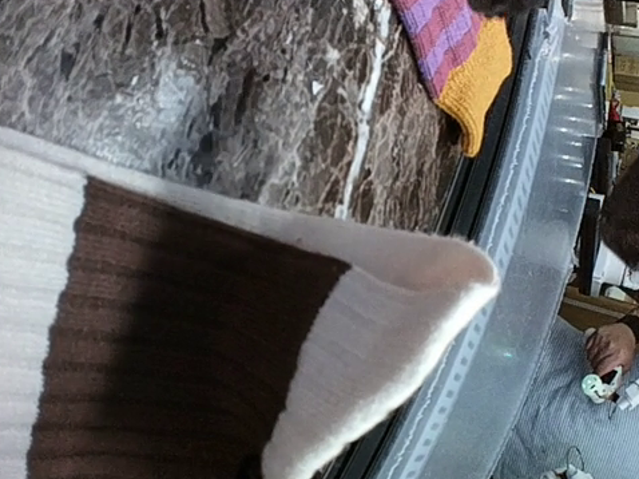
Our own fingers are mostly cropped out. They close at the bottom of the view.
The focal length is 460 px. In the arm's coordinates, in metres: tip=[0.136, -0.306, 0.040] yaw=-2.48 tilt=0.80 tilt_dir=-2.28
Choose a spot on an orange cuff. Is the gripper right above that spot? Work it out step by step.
Orange cuff: pixel (479, 78)
Going straight down, the gripper lands at: (235, 439)
Gap right in the image ≈ 0.140 m
Gap up in the image ≈ 0.086 m
Image right, in the arm's axes = (cos(yaw), sin(yaw)) = (cos(-2.48), sin(-2.48)) = (-0.789, -0.614)
Image up, in the arm's axes = (-sin(yaw), cos(yaw)) = (0.614, -0.789)
Move = gap right × image right + gap up × image up = 0.140 × (-0.789, -0.614) + 0.086 × (0.614, -0.789) = (-0.058, -0.154) m
Target = tip + move = (0.136, -0.306) + (-0.058, -0.154) = (0.078, -0.460) m
Length of the move = √((-0.058)² + (-0.154)²) = 0.165 m
Lined up (within 0.02 m)? 0.165 ≥ 0.02, so no
